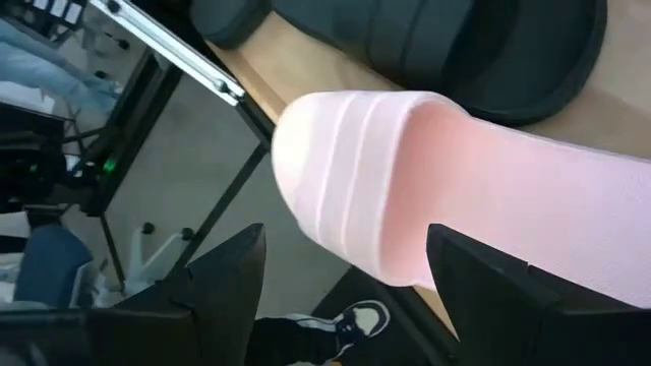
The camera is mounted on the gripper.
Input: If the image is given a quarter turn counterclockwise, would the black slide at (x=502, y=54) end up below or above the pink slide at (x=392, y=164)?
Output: Above.
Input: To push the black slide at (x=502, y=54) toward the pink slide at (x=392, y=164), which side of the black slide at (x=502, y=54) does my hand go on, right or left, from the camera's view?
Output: Right.
